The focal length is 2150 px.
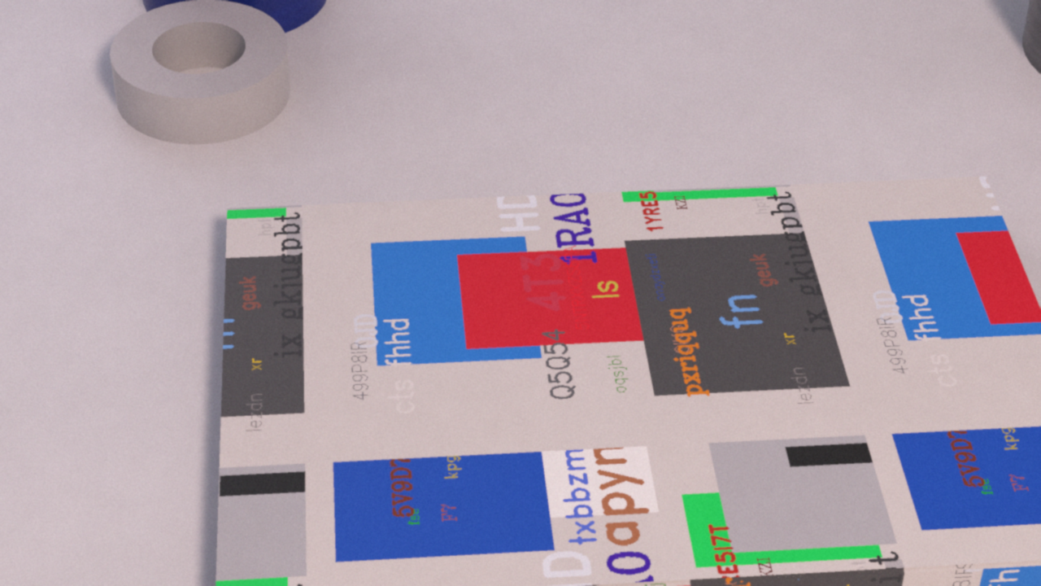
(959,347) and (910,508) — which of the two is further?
(959,347)

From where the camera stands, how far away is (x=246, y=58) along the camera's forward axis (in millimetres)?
733

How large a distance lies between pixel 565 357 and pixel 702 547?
8.2cm

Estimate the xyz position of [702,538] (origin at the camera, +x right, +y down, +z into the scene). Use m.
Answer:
(0.048, 0.065, 0.570)

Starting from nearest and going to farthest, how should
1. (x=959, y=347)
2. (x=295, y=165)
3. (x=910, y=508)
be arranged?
1. (x=910, y=508)
2. (x=959, y=347)
3. (x=295, y=165)

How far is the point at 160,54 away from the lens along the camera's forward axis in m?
0.747

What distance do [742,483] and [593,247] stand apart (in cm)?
10.8

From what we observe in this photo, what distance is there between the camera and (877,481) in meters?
0.587

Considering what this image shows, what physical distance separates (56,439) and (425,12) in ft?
0.810

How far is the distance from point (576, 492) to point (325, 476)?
0.068m

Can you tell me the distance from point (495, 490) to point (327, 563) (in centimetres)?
5.2

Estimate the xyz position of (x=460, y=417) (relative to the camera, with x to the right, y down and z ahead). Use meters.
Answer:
(-0.017, 0.035, 0.604)

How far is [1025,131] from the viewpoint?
2.425 feet

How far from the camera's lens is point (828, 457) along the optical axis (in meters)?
0.594

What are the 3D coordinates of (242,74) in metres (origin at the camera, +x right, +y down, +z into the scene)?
(-0.094, -0.074, 0.726)

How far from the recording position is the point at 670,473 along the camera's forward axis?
0.588m

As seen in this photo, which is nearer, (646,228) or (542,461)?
(542,461)

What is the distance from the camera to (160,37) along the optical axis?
29.29 inches

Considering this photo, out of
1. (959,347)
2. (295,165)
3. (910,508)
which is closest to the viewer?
(910,508)

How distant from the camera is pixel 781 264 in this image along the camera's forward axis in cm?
65.7

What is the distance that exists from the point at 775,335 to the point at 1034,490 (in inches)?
3.55

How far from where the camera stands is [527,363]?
24.47 inches

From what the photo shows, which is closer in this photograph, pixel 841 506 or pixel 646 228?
pixel 841 506
